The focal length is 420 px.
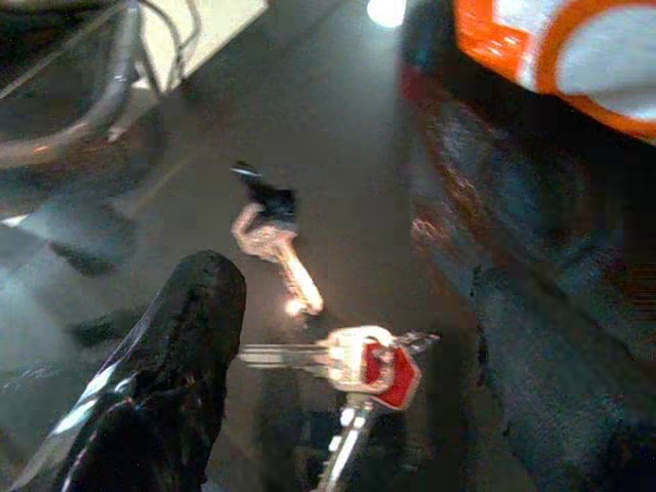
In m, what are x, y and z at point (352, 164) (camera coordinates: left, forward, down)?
(-0.011, 0.185, -0.034)

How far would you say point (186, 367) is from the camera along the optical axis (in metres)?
0.067

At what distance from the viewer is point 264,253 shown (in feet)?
0.483

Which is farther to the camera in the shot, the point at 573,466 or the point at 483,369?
the point at 483,369

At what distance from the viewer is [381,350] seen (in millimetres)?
117

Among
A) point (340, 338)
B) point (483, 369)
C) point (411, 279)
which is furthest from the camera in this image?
point (411, 279)

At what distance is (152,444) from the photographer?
61 millimetres

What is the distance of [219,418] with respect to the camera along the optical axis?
0.081 metres

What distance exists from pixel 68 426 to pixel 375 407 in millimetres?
78

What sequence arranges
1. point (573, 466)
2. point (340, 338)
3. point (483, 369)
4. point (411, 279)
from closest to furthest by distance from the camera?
point (573, 466) → point (483, 369) → point (340, 338) → point (411, 279)

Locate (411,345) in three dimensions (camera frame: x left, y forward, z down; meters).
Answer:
(-0.028, 0.140, 0.036)

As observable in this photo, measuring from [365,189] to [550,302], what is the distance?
0.358 ft

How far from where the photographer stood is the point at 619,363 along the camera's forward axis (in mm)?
64

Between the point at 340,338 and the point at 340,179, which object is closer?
the point at 340,338

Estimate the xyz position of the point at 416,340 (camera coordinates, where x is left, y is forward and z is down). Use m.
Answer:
(-0.030, 0.140, 0.034)

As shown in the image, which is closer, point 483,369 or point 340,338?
point 483,369

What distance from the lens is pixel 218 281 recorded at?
0.290 feet

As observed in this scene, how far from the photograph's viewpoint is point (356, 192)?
178 millimetres

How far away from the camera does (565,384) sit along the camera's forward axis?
6.7cm

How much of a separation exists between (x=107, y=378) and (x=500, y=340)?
0.236 feet

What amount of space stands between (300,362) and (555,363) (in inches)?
2.95
